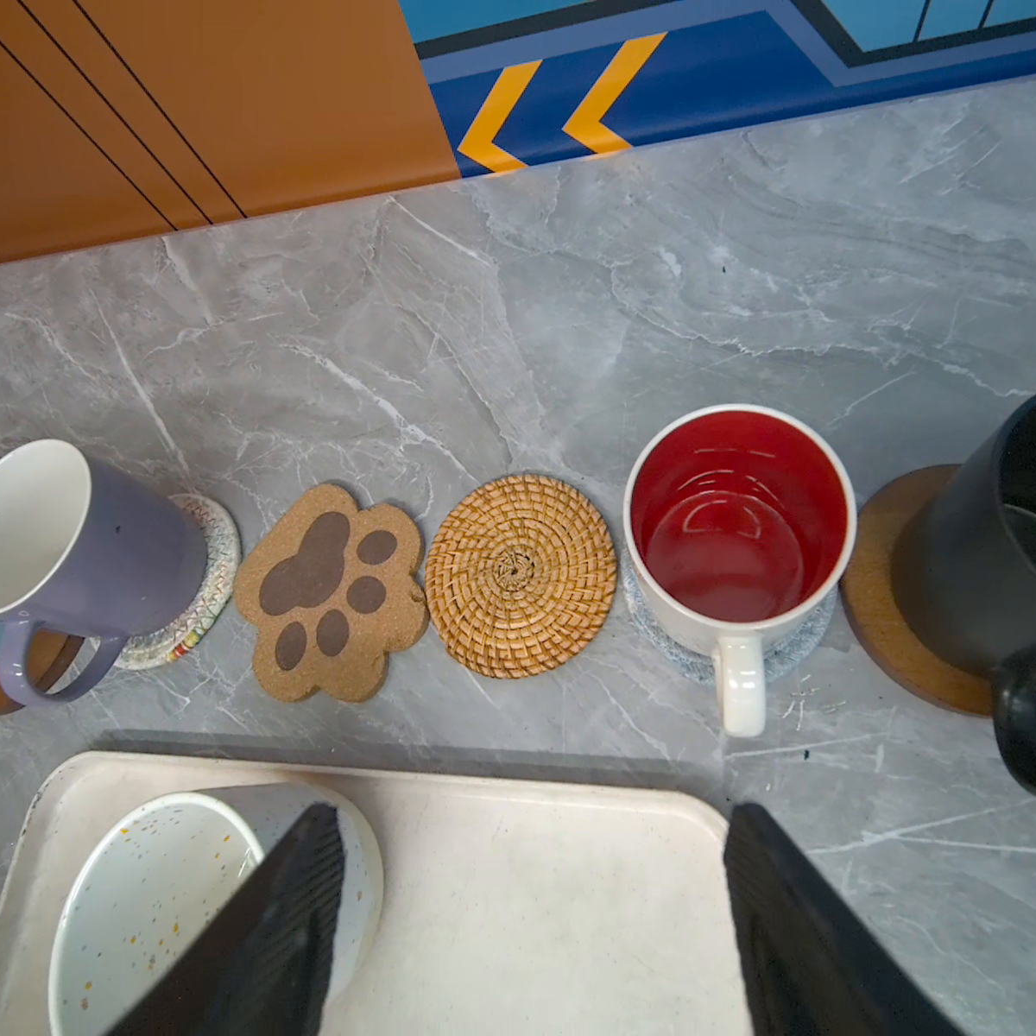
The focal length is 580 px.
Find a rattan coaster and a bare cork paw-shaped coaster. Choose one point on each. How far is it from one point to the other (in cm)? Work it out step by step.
Rattan coaster: at (519, 570), depth ≈ 31.8 cm
Bare cork paw-shaped coaster: at (329, 595), depth ≈ 33.5 cm
Gap across the image ≈ 11.1 cm
Depth gap = 33.5 - 31.8 = 1.7 cm
Distance = √(gap across the image² + depth gap²) = √(11.1² + 1.7²) = 11.2 cm
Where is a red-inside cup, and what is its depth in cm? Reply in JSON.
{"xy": [743, 502], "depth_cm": 28.3}
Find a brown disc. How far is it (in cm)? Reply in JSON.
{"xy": [944, 685], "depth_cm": 25.2}
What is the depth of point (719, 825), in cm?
25.1
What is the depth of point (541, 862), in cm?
26.7
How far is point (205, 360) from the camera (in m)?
0.434
